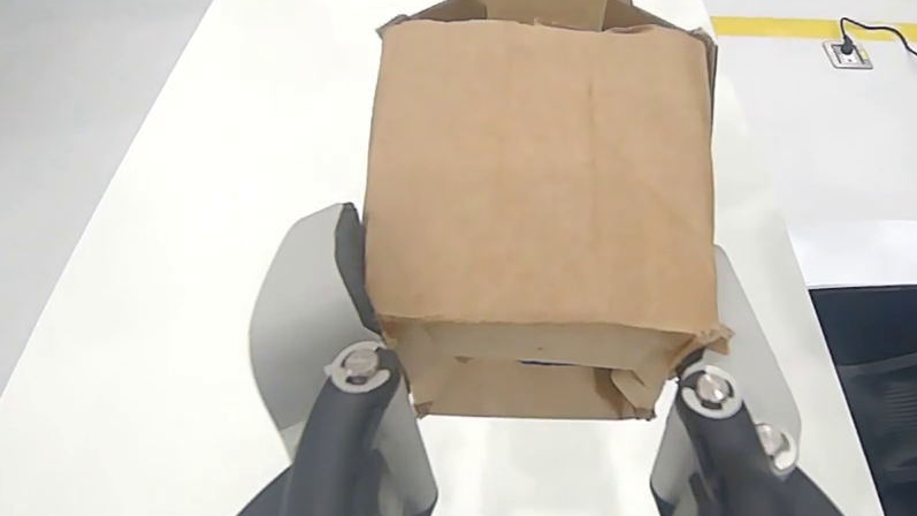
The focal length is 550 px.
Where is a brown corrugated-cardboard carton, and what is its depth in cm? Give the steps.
Location: (537, 168)
Edge pixels: (367, 190), (712, 190)
Span in pixels = 712 - 367 = 345 px
Physical span ≈ 7.2 cm
Distance from the camera = focal length · physical span / span in pixels = 550 · 7.2 / 345 = 11.5 cm
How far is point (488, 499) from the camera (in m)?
0.343
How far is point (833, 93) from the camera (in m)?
1.536
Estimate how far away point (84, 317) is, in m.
0.396
